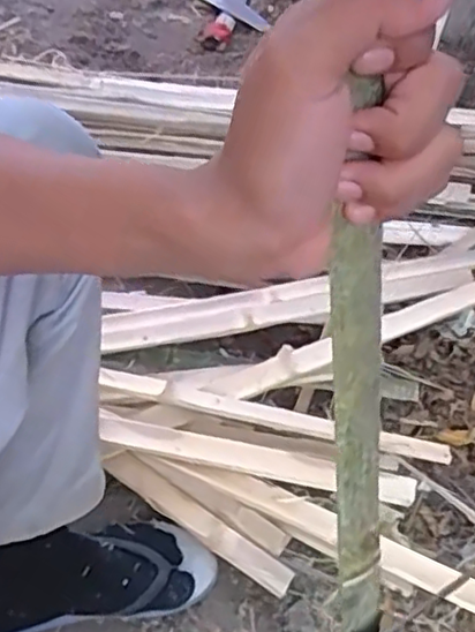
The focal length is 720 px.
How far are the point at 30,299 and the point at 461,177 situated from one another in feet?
2.906

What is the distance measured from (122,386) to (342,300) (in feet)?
1.883

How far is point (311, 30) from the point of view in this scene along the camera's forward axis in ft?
0.729

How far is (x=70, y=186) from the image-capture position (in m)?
0.302

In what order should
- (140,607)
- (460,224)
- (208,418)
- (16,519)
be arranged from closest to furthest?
1. (16,519)
2. (140,607)
3. (208,418)
4. (460,224)

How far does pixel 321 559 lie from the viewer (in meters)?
0.786

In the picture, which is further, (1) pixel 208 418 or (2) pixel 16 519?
(1) pixel 208 418

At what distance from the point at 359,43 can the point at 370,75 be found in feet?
0.082

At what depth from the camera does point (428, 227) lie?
109.3 centimetres

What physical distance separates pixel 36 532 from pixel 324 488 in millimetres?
300

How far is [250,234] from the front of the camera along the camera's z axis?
0.258m

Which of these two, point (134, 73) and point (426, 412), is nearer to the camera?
point (426, 412)

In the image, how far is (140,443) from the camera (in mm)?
774

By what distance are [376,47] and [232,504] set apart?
1.994 ft

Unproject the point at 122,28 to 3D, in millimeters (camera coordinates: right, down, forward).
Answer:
(-264, -662, 1655)

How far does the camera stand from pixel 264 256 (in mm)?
266

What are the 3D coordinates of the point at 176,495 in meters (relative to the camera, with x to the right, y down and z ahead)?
(-0.065, 0.194, 0.782)

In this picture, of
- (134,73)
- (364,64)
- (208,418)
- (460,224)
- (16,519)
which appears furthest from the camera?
(134,73)

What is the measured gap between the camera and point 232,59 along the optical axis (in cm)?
152.6

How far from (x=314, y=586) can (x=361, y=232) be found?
0.585 meters

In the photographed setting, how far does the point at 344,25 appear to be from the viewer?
224 mm

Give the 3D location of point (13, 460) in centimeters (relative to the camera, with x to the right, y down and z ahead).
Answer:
(-17.5, 11.3, 56.5)

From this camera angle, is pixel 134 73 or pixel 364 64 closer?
pixel 364 64
